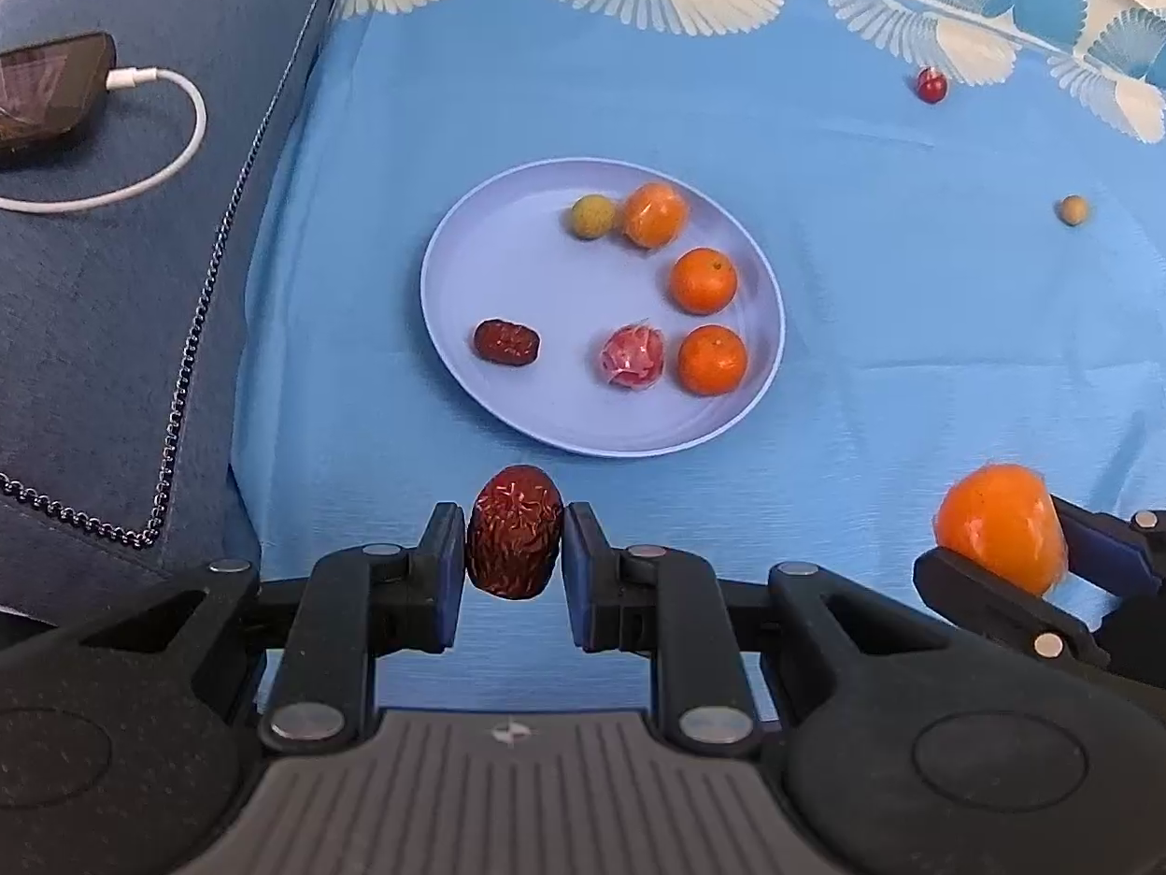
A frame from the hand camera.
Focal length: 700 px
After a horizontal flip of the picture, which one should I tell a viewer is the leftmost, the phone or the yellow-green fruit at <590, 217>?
the yellow-green fruit
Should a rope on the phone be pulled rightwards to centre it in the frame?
yes
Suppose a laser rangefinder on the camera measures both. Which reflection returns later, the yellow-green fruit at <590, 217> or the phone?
the yellow-green fruit
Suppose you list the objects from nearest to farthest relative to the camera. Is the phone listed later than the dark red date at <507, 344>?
no
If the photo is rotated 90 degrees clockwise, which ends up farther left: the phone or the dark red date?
the dark red date
